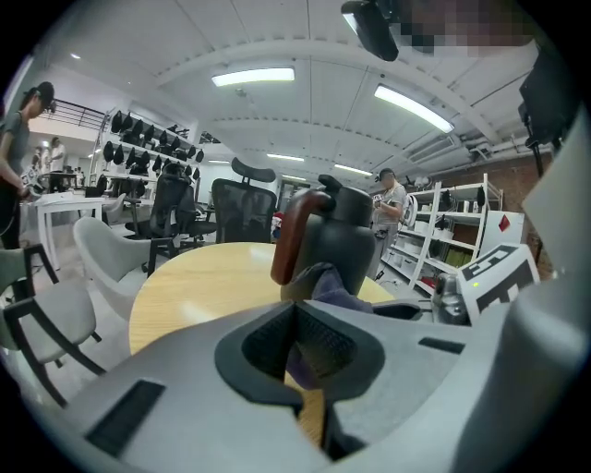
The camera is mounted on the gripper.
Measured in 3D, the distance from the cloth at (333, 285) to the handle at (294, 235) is 0.2 ft.
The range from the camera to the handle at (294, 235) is 0.5 ft.
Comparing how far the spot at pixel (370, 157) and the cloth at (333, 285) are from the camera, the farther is the spot at pixel (370, 157).
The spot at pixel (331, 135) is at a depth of 9.6 ft.
